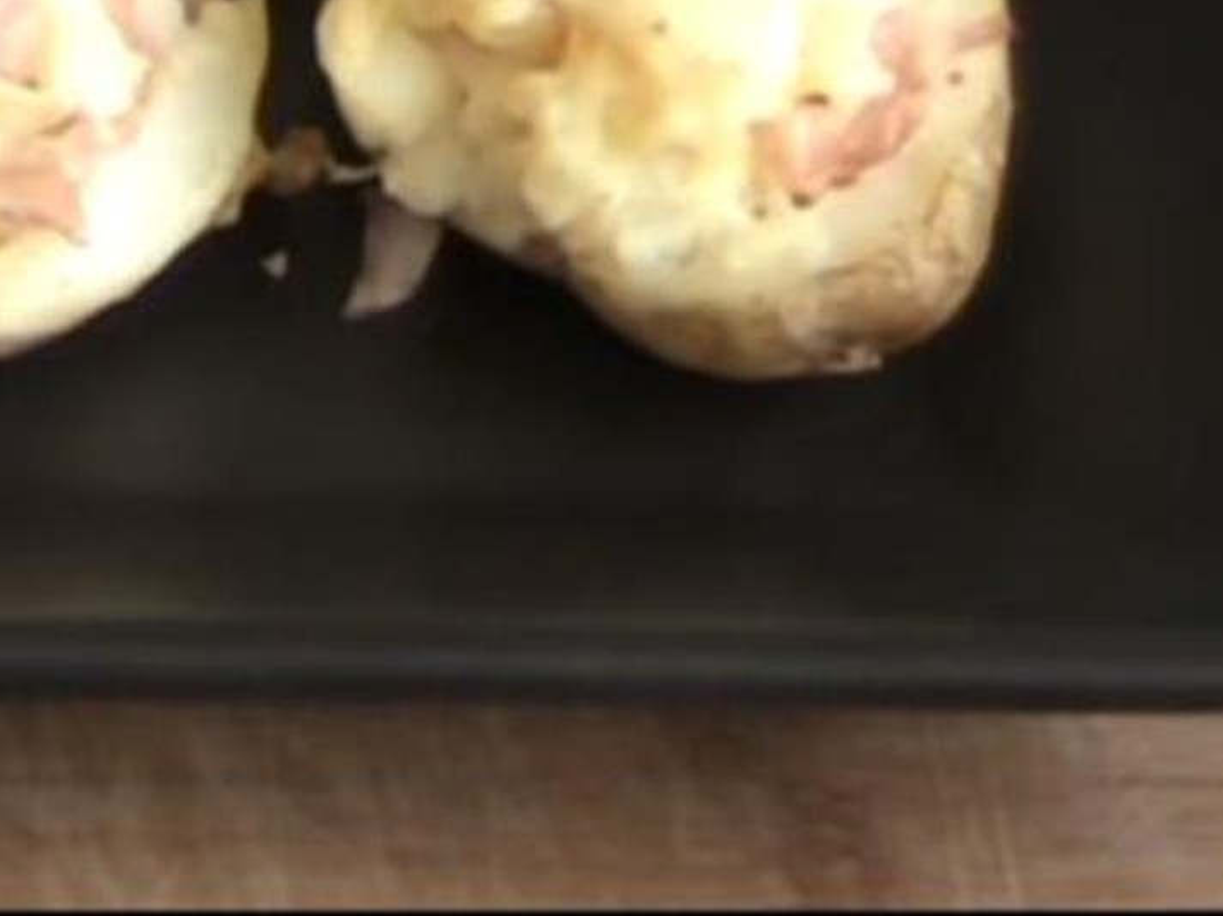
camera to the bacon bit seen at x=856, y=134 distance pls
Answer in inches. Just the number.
27.9
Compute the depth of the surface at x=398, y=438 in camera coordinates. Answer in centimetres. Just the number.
71.3
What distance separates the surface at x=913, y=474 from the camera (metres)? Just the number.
0.709
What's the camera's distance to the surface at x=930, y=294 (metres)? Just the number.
0.710
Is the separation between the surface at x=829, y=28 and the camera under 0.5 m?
No
